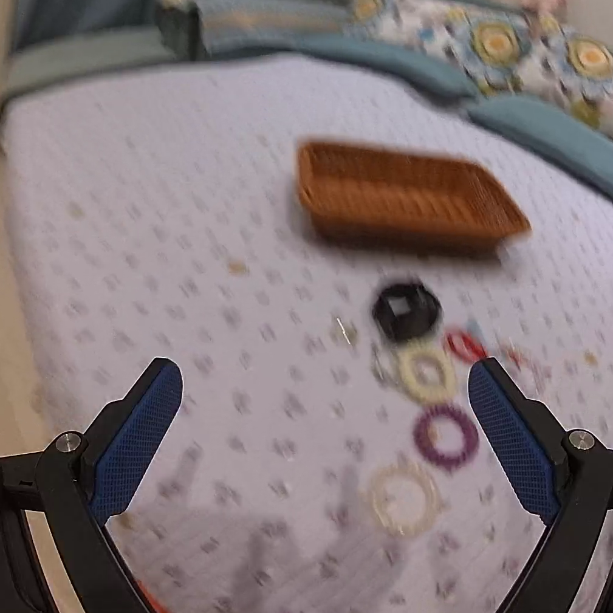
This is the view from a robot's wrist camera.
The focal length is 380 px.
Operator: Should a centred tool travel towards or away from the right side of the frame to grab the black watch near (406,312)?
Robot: towards
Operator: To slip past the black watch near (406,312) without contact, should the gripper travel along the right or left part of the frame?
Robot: left
